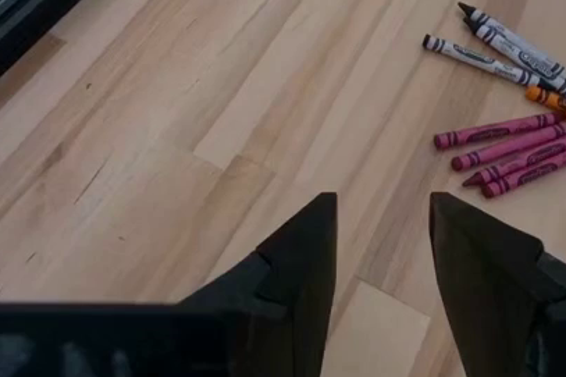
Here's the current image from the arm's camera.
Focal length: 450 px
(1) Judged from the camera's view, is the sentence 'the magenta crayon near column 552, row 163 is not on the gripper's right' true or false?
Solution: false
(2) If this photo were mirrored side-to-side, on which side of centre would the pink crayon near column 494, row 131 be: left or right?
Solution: left
